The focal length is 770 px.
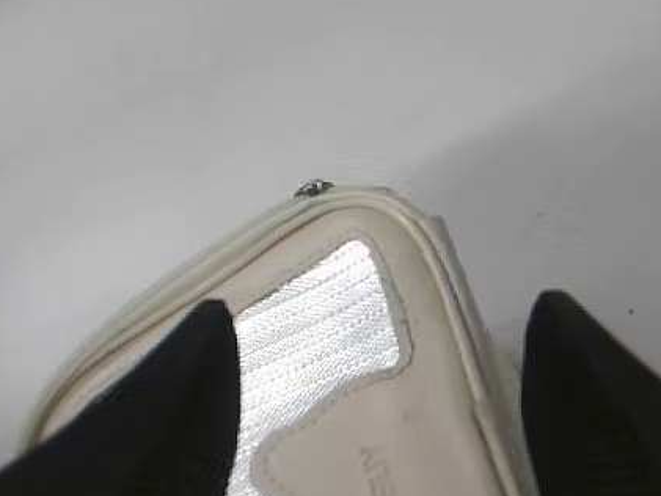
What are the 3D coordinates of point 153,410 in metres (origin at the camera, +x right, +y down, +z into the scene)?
(-0.020, 0.018, 0.089)

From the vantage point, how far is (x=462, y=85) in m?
0.396

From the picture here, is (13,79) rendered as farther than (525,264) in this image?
Yes

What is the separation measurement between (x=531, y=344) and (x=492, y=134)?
0.908ft

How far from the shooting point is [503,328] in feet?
1.065

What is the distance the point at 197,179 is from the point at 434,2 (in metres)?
0.168

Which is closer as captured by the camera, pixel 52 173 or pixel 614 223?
pixel 614 223

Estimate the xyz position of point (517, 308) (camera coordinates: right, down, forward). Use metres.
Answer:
(0.080, 0.026, 0.326)

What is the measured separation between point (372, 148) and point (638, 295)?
0.502 feet

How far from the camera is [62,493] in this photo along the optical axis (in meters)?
0.075

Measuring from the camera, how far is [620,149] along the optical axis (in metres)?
0.346

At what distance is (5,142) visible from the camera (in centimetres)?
50.2

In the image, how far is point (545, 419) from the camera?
0.108 meters

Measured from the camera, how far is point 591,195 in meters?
0.340

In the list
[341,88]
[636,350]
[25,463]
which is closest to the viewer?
[25,463]

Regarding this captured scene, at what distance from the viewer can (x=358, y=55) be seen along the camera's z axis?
0.433 m

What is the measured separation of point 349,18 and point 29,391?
0.265 m

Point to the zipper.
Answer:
(426, 251)
